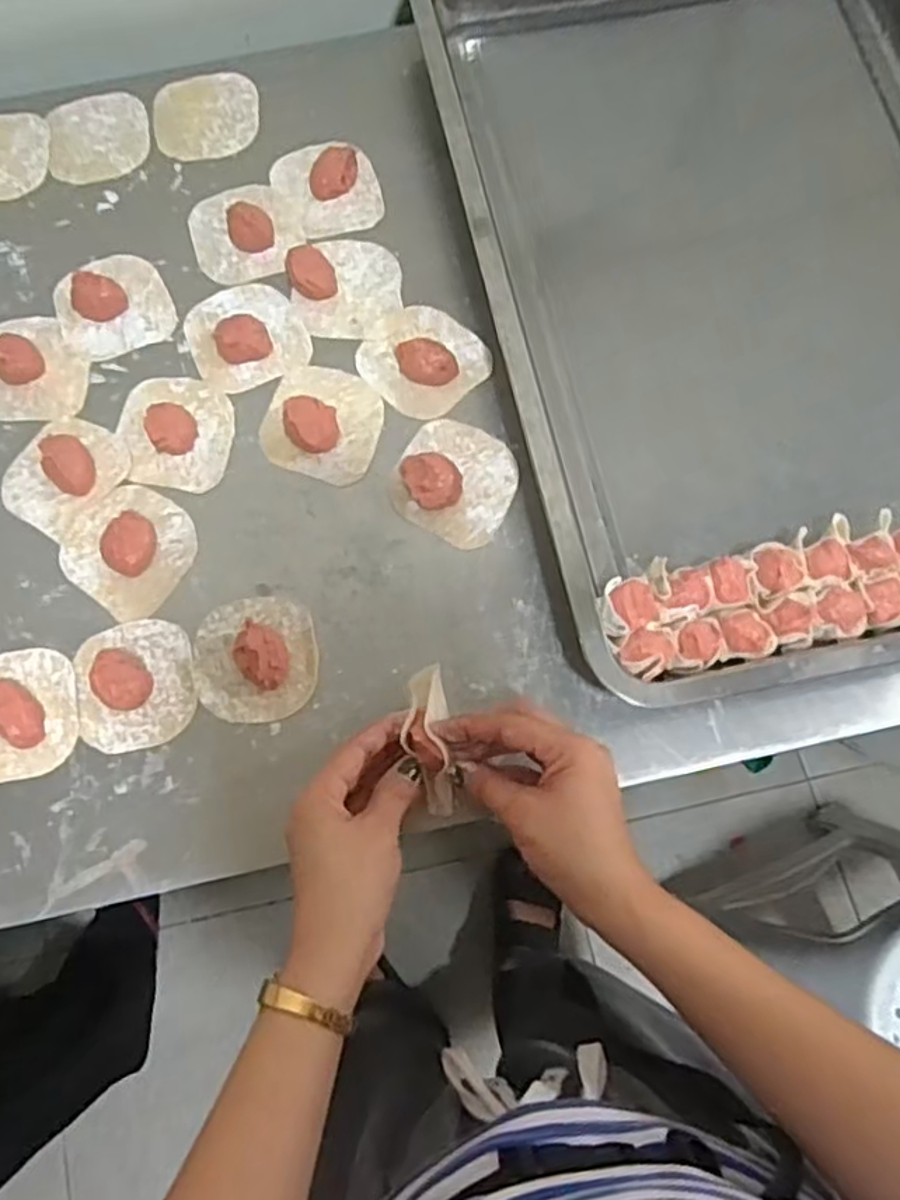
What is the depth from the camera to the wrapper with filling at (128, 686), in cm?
49.0
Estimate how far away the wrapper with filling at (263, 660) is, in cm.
49.5
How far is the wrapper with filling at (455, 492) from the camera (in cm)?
52.8
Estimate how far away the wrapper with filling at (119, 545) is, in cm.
51.7
